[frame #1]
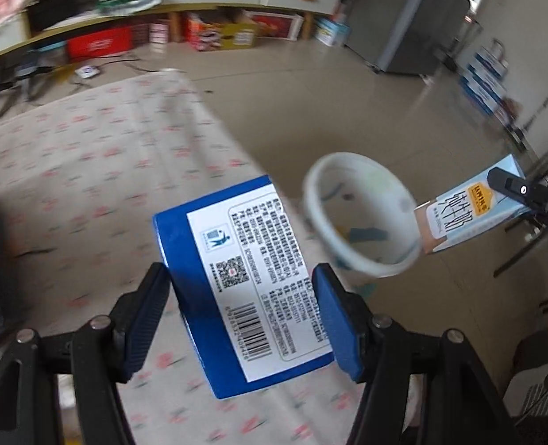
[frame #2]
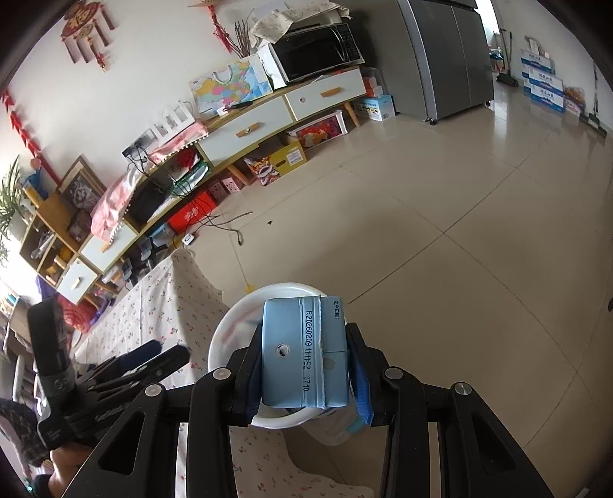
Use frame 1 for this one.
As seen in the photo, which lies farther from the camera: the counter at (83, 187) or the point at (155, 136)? The point at (155, 136).
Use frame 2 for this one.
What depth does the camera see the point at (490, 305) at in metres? I'd estimate 0.453 m.
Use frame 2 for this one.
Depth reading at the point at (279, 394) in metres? Looks like 0.083 m.
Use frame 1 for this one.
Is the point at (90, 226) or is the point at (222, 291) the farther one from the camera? The point at (90, 226) is further away.
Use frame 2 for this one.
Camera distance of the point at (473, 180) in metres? Estimated at 0.694 m.
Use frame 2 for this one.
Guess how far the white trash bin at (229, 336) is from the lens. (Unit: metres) I'd estimate 0.317 m.
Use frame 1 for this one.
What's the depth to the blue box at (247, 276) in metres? That's 0.106 m.
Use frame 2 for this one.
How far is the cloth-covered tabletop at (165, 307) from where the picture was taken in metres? I'd say 0.377 m.
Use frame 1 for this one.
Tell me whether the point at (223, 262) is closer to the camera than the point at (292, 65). yes
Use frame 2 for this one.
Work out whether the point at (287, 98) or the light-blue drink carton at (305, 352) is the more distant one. The more distant is the point at (287, 98).
